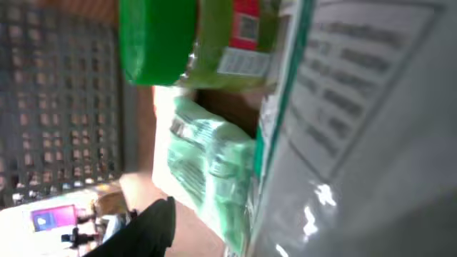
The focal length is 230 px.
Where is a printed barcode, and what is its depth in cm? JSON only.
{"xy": [248, 21], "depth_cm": 11.6}
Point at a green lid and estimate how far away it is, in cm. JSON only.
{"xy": [158, 21], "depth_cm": 9.7}
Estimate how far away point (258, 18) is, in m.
0.12
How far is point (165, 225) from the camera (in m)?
0.09
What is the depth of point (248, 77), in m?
0.14
